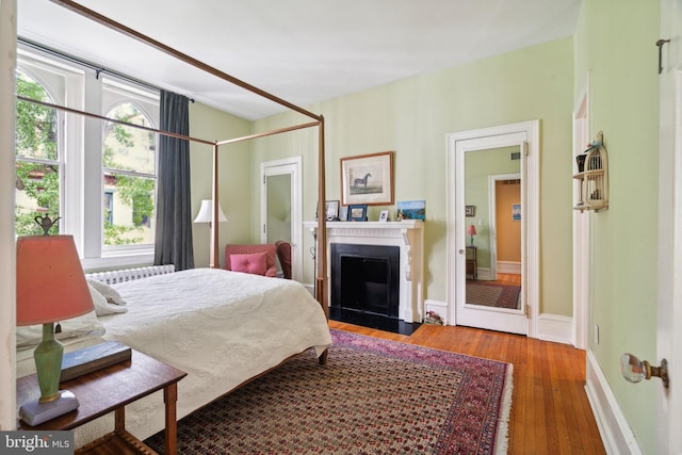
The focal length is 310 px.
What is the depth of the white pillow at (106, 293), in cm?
181.3
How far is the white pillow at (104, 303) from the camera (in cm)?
168.1
